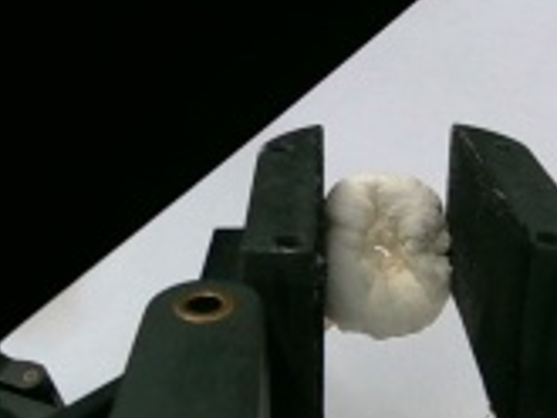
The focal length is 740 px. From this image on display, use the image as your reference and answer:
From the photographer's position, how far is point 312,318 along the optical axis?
0.249 ft

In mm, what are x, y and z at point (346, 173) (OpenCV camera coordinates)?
(41, -22, 439)

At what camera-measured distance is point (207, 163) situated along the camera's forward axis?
128.0cm

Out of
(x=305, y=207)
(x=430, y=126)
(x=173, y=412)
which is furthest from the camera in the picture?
(x=430, y=126)

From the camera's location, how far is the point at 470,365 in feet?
0.93

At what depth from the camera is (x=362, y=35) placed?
1.27m

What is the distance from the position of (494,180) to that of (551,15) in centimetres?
39.6

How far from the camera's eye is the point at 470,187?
0.09 metres

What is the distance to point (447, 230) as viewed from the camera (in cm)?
9.4

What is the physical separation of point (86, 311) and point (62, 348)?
0.03m

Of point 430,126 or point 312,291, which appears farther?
point 430,126

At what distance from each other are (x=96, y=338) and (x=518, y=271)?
16.60 inches

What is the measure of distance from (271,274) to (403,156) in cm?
34.9

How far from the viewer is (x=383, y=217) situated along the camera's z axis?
0.09 meters

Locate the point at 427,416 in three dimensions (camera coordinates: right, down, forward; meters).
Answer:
(0.056, 0.077, 0.279)

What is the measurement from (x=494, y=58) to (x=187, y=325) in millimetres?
404

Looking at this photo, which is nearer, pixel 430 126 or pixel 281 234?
pixel 281 234

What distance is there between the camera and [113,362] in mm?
437

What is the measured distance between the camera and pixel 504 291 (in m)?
0.08

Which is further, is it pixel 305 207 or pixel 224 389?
pixel 305 207

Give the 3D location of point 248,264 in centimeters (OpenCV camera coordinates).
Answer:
(-0.3, 0.5, 7.5)

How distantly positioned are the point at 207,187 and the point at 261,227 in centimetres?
46.0

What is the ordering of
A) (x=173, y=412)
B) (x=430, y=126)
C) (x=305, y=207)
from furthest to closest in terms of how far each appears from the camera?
(x=430, y=126), (x=305, y=207), (x=173, y=412)
